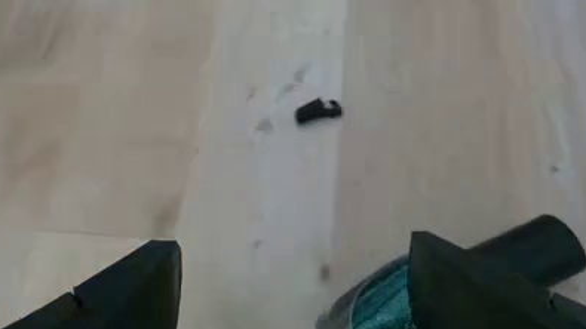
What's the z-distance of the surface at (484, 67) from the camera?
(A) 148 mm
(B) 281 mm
A
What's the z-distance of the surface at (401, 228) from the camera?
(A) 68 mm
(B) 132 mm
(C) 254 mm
B
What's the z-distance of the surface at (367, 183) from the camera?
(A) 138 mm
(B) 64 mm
A
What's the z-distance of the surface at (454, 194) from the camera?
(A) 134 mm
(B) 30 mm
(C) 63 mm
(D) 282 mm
A
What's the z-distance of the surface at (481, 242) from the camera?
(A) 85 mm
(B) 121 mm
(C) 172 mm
B
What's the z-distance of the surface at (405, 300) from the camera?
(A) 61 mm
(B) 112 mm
B
